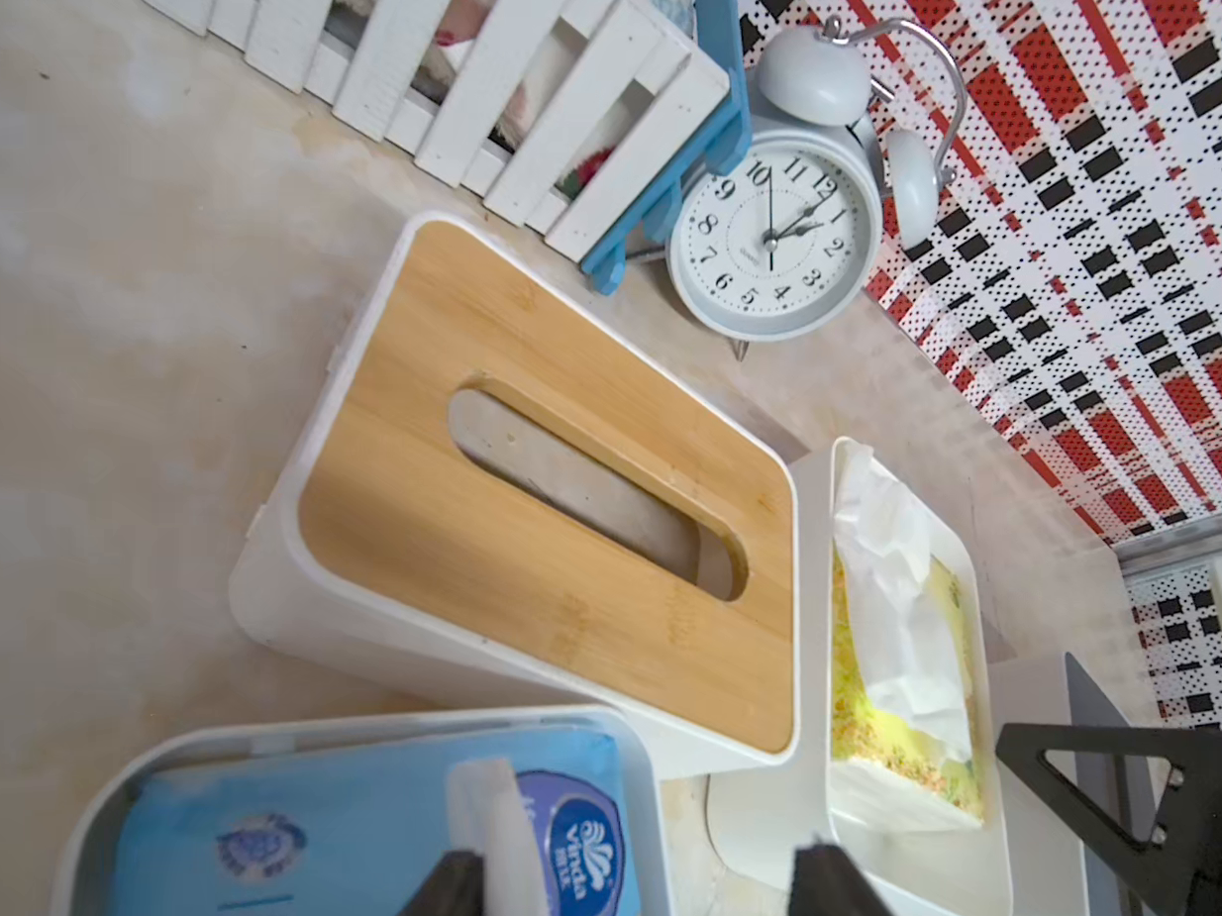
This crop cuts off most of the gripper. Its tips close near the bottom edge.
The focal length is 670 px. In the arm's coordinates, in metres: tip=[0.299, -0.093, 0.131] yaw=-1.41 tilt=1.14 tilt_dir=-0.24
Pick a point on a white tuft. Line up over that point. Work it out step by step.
White tuft: pixel (499, 849)
Spot straight below the gripper: (340, 905)
Error right in the image: about -0.019 m (as if seen from straight overhead; perspective puts the point's pixel right of the landing spot)
Error up in the image: about 0.004 m
Image right, in the arm's axes = (cos(yaw), sin(yaw)) = (cos(-1.41), sin(-1.41)) = (0.160, -0.987)
Image up, in the arm's axes = (-sin(yaw), cos(yaw)) = (0.987, 0.160)
Move = error right * image right + error up * image up = -0.019 * (0.160, -0.987) + 0.004 * (0.987, 0.160) = (0.001, 0.019) m
New position = tip + move = (0.299, -0.093) + (0.001, 0.019) = (0.300, -0.074) m
Length of the move = sqrt(0.001^2 + 0.019^2) = 0.019 m
Lined up before the move (within 0.02 m)? 0.019 < 0.02, so yes
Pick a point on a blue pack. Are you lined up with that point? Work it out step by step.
Blue pack: pixel (333, 911)
Spot straight below the gripper: (340, 905)
Error right in the image: about -0.021 m
Error up in the image: about -0.003 m
Image right, in the arm's axes = (cos(yaw), sin(yaw)) = (cos(-1.41), sin(-1.41)) = (0.160, -0.987)
Image up, in the arm's axes = (-sin(yaw), cos(yaw)) = (0.987, 0.160)
Move = error right * image right + error up * image up = -0.021 * (0.160, -0.987) + (-0.003) * (0.987, 0.160) = (-0.006, 0.020) m
New position = tip + move = (0.299, -0.093) + (-0.006, 0.020) = (0.293, -0.073) m
Length of the move = sqrt((-0.006)^2 + 0.020^2) = 0.021 m
Lined up (within 0.02 m)? 0.021 >= 0.02, so no
